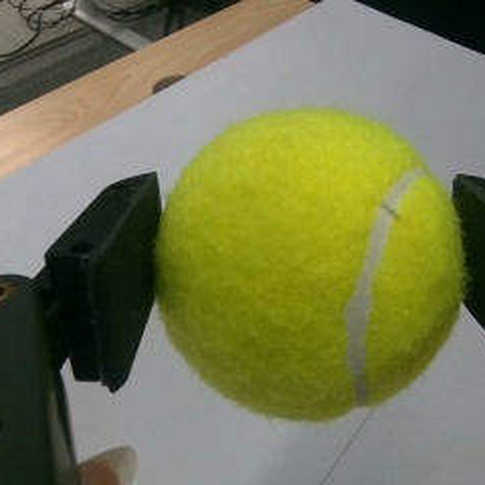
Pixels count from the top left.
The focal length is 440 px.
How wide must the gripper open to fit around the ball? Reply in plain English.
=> I'd estimate 66 millimetres.
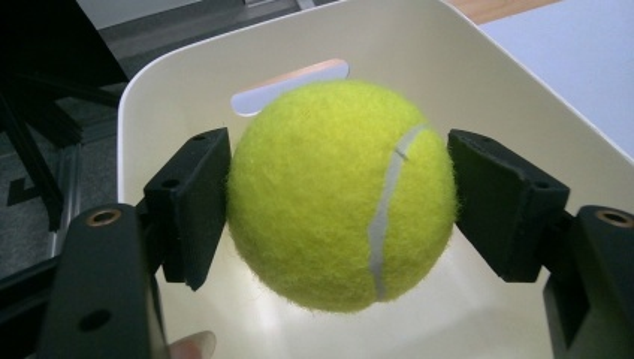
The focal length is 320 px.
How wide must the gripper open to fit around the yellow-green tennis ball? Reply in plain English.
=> I'd estimate 68 millimetres.
